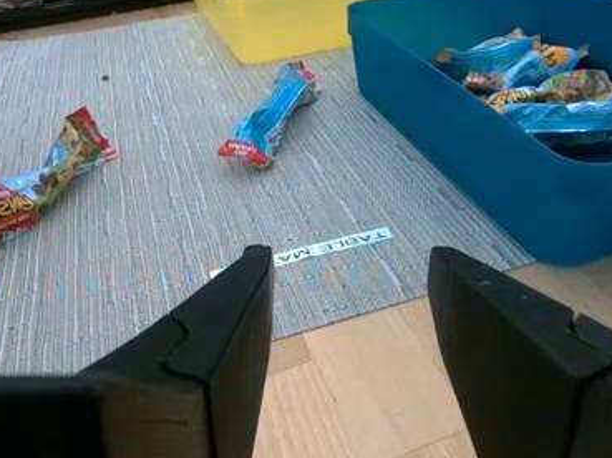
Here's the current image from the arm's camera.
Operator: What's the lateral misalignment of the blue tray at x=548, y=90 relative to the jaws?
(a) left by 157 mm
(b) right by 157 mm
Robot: b
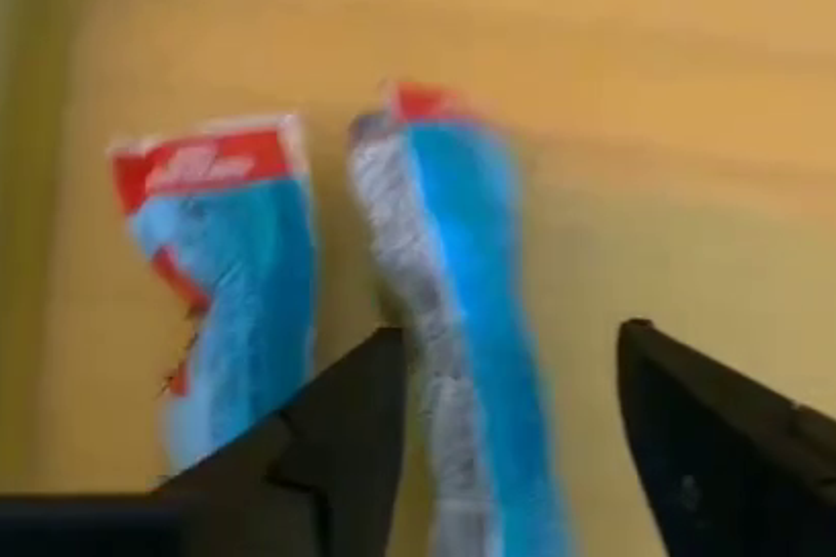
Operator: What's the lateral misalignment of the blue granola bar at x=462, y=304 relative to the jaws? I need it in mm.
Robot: Left by 7 mm
